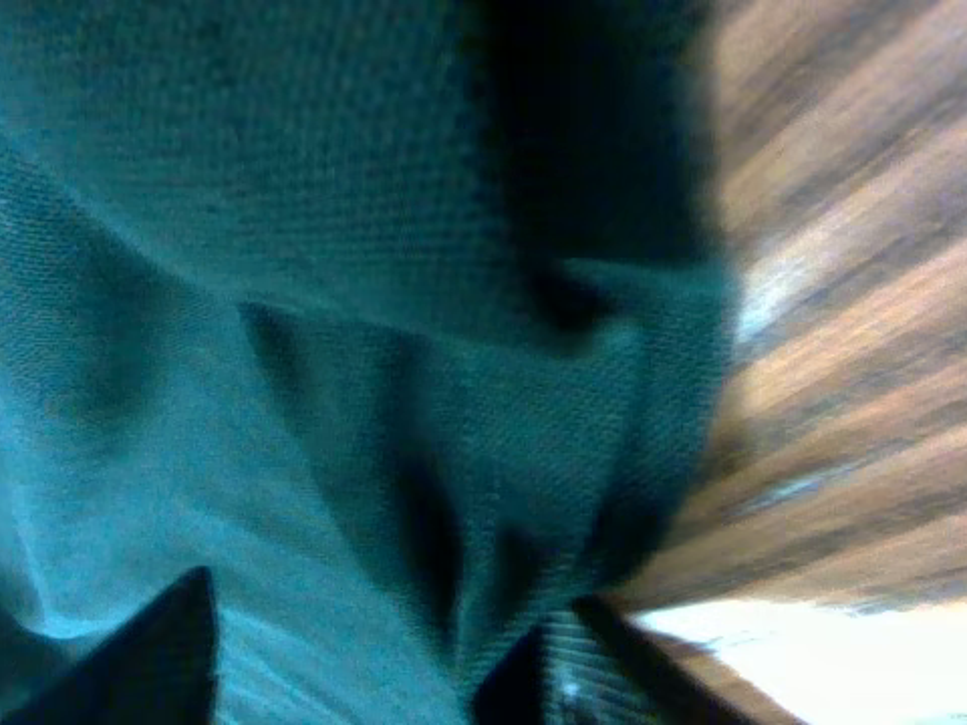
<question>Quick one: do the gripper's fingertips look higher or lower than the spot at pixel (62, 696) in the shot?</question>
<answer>higher</answer>
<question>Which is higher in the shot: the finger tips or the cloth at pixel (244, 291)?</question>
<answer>the cloth at pixel (244, 291)</answer>
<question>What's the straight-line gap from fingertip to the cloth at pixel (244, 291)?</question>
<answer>roughly 4.9 cm</answer>
